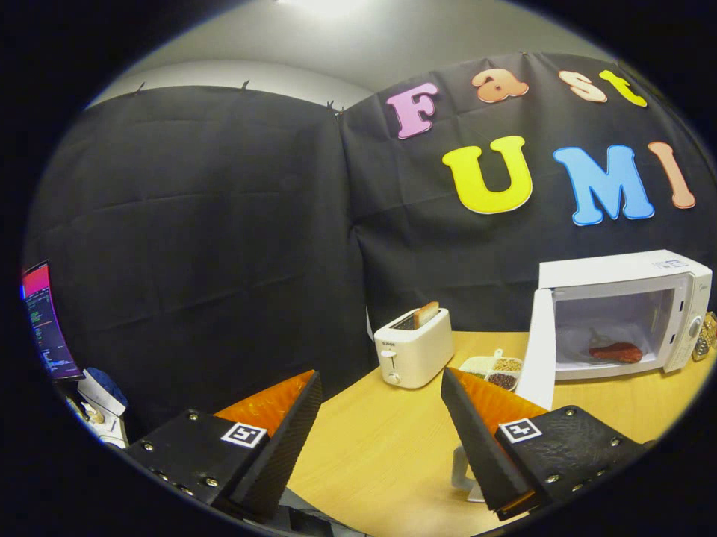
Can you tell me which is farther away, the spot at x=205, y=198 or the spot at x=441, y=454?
spot at x=205, y=198
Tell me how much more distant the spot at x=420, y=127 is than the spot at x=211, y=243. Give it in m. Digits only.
0.195
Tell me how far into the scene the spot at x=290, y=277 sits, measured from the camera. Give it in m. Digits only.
0.801
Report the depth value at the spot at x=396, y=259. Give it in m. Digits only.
0.956
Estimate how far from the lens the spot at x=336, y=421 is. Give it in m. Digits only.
0.402
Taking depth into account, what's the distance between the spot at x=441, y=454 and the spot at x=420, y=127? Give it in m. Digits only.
1.172
